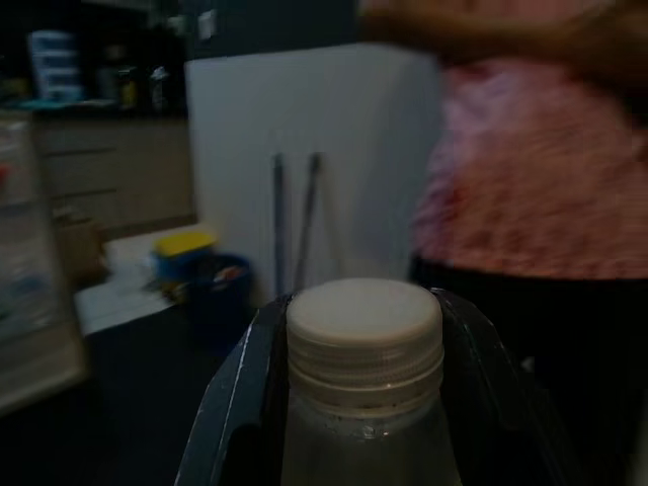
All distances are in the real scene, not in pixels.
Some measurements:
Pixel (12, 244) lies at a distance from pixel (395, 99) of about 38.2 inches.
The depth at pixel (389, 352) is 2.9 inches.
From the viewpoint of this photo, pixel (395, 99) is 35.2 inches away.
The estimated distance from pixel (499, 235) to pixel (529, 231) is 1.4 inches.
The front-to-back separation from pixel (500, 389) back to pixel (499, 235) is 17.9 inches.
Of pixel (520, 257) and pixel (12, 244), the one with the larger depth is pixel (12, 244).
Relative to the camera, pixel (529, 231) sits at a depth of 20.0 inches.
